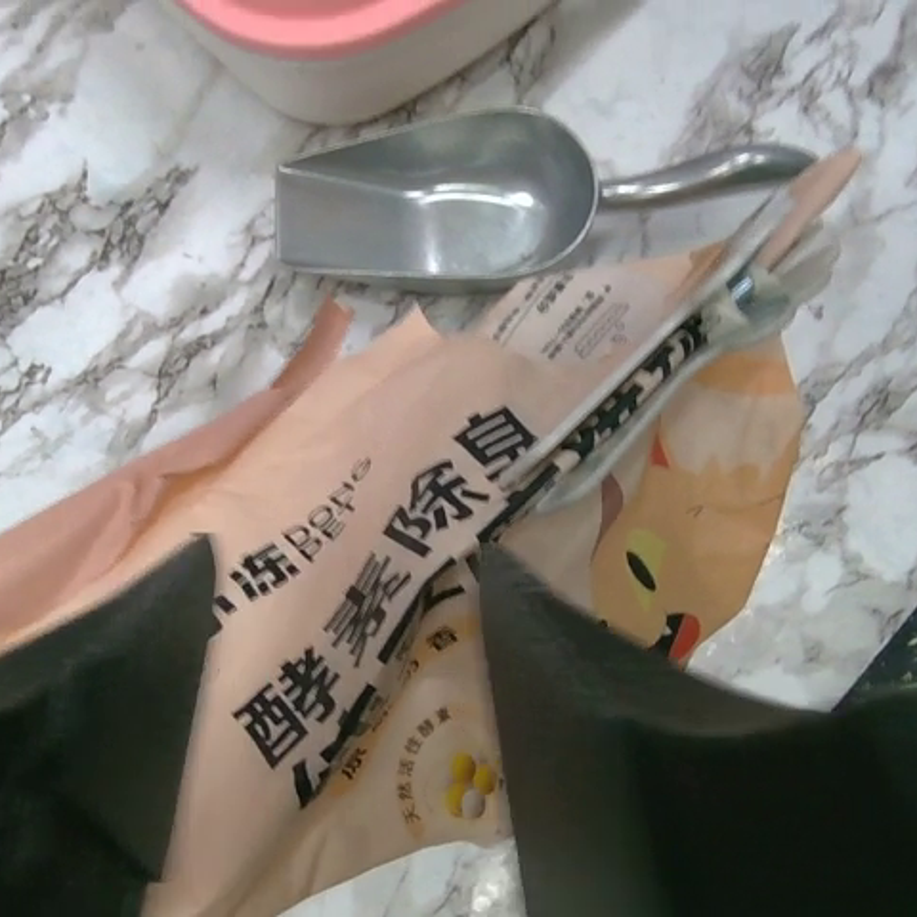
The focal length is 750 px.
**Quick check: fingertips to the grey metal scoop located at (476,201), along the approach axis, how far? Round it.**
~24 cm

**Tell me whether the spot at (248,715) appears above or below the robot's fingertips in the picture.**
below

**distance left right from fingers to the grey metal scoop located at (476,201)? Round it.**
right 5 cm

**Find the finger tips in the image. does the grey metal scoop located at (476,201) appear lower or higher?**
higher

